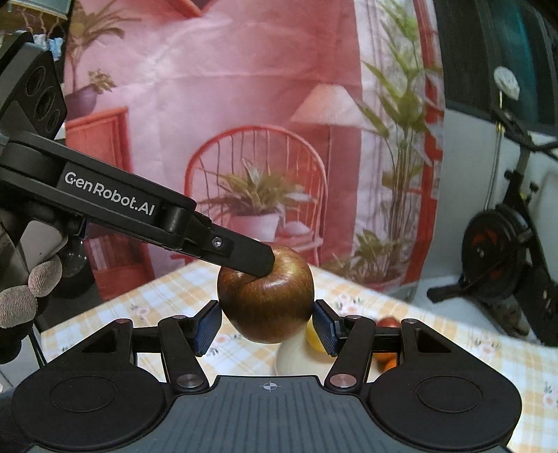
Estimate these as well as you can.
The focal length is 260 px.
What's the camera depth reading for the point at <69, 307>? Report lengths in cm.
About 84.3 centimetres.
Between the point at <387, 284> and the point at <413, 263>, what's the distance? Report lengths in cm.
About 14.2 centimetres.
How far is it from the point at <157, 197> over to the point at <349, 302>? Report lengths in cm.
Roughly 44.1 centimetres.
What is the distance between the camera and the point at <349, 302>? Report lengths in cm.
Somewhere near 45.9 centimetres.
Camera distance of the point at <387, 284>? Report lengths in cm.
Looks like 94.6 centimetres.
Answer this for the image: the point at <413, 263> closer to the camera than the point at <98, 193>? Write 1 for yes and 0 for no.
0
